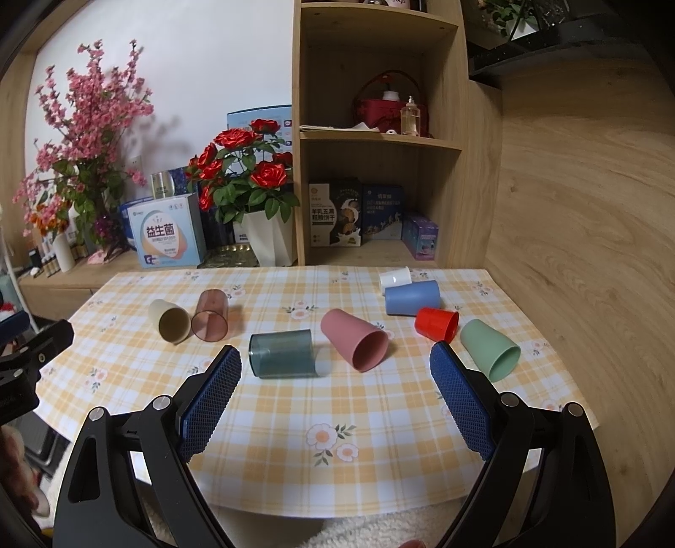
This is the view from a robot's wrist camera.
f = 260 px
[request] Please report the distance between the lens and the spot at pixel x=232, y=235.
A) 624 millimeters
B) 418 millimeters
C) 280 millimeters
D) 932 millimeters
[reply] D) 932 millimeters
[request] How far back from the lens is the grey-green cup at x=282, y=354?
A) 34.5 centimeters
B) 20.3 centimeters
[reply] A) 34.5 centimeters
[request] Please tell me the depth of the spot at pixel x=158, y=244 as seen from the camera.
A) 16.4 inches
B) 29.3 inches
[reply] B) 29.3 inches
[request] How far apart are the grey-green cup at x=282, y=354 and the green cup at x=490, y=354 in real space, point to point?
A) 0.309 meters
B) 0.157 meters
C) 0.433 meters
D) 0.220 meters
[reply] A) 0.309 meters
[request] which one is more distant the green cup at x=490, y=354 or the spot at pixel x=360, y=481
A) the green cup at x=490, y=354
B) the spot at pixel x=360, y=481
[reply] A) the green cup at x=490, y=354
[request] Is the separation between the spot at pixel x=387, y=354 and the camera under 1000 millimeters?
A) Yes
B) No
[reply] A) Yes
